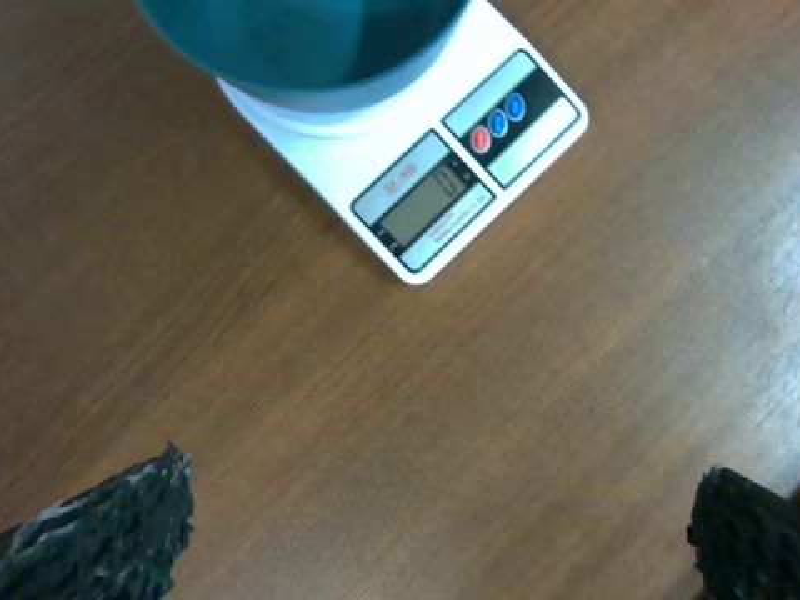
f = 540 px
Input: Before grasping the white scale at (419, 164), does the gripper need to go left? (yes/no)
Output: yes
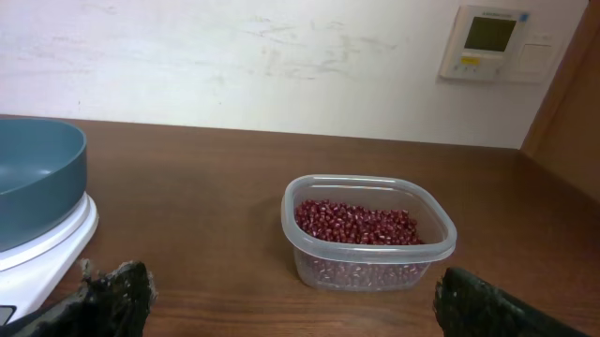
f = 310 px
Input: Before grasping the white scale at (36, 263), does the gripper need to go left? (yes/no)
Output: yes
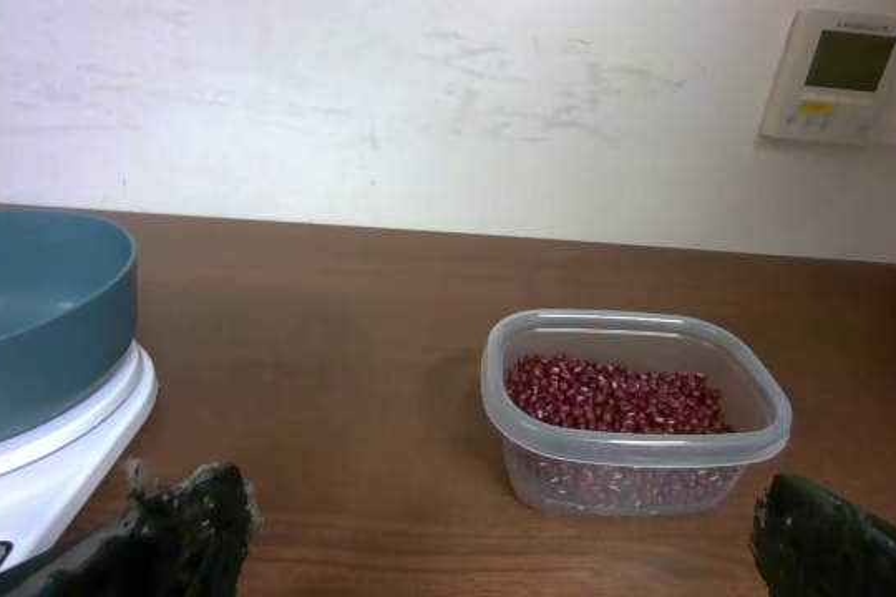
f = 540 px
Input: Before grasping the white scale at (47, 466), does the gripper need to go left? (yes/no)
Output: yes
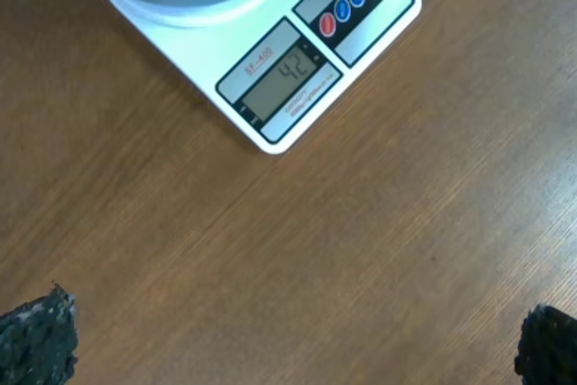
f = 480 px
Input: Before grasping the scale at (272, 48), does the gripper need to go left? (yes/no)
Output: yes
